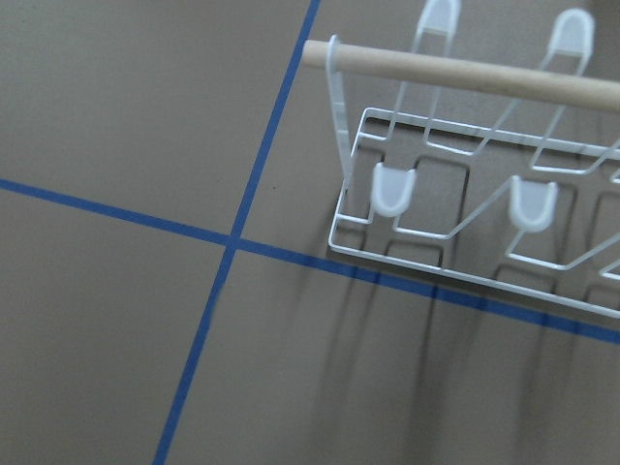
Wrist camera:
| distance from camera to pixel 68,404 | 14.6 inches |
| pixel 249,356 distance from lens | 14.2 inches |
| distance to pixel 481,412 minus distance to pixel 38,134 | -5.0 inches |
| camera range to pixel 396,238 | 14.6 inches |
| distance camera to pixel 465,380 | 13.1 inches |
